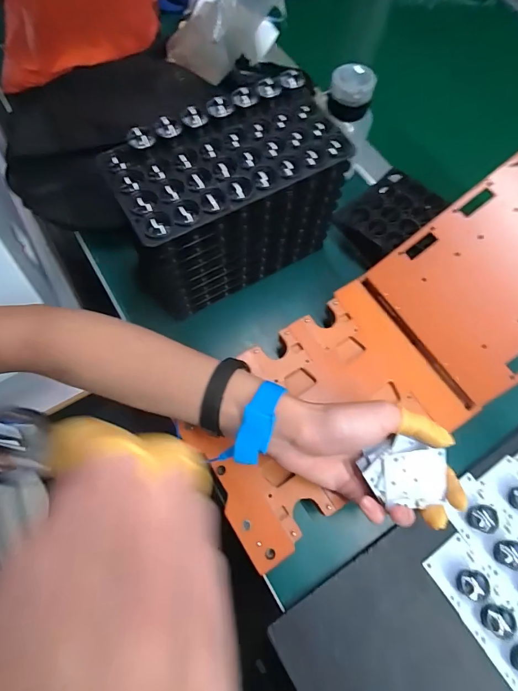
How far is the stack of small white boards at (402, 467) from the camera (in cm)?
28.5
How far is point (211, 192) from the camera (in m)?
0.31
